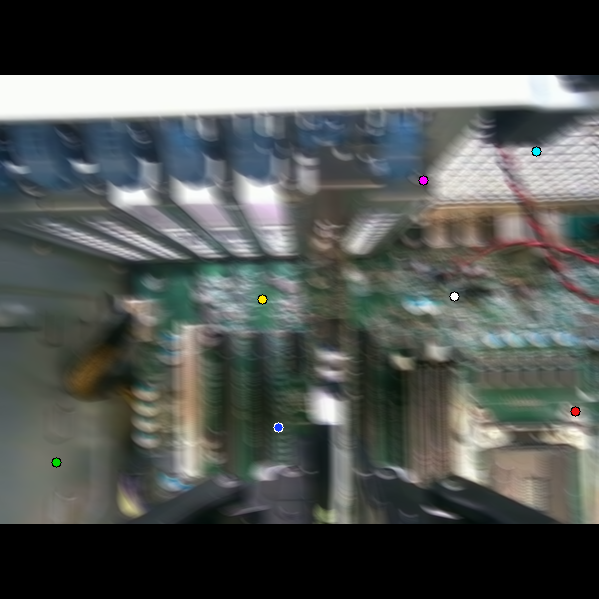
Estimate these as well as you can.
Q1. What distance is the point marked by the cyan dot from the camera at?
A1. 13.0 centimeters

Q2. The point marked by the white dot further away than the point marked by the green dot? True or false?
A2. true

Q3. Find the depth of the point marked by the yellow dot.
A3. 22.5 centimeters

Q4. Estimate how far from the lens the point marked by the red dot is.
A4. 21.8 centimeters

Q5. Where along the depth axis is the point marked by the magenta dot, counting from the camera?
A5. 11.5 centimeters

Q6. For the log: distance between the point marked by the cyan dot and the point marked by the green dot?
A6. 23.1 centimeters

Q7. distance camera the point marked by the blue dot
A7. 22.1 centimeters

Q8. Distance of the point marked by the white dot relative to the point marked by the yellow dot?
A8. 11.6 centimeters

